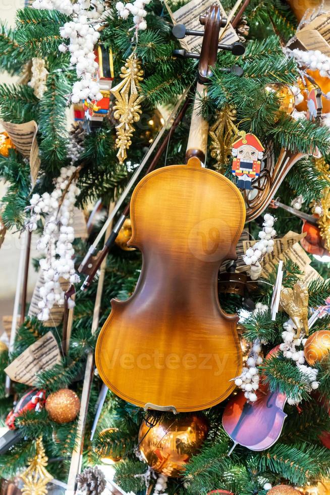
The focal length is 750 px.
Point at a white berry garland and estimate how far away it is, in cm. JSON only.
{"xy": [56, 240], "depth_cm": 118.7}
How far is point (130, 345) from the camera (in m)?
1.040
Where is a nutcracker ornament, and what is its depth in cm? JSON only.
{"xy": [104, 85], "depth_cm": 108.6}
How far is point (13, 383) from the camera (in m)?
1.259
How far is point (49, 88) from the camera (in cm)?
113.4
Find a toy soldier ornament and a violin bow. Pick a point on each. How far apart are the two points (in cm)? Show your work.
Toy soldier ornament: pixel (246, 159), depth ≈ 105.3 cm
Violin bow: pixel (99, 256), depth ≈ 116.6 cm
Offset across the image ≈ 25.8 cm
Depth offset = 116.6 - 105.3 = 11.3 cm
Straight-line distance = √(offset across the image² + depth offset²) = √(25.8² + 11.3²) = 28.2 cm
